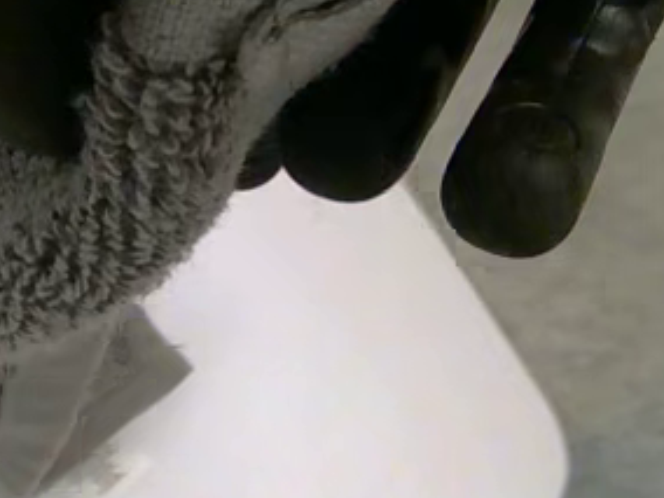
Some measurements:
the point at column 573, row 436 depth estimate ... 30 in
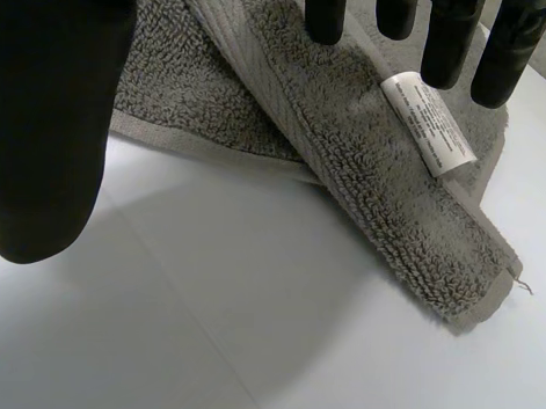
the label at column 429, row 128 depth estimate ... 7 in
